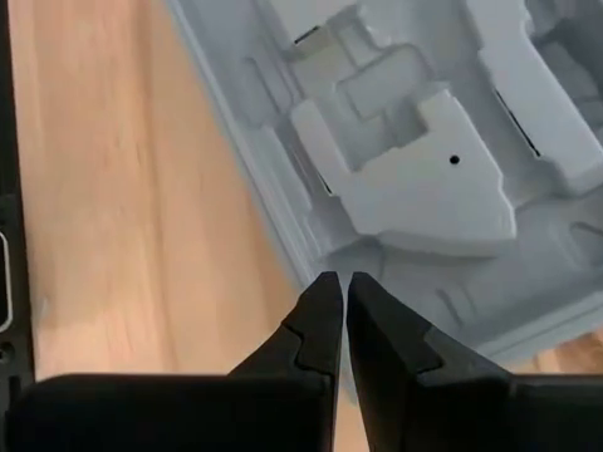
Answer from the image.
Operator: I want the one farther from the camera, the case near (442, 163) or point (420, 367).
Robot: The case near (442, 163)
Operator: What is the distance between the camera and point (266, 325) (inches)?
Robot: Roughly 5.9 inches
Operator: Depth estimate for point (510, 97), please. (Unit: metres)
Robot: Roughly 0.121 metres
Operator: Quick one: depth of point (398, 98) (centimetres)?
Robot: Roughly 13.5 centimetres
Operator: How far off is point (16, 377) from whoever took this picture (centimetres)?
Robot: Roughly 17.5 centimetres
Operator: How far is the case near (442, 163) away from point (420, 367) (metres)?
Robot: Roughly 0.079 metres
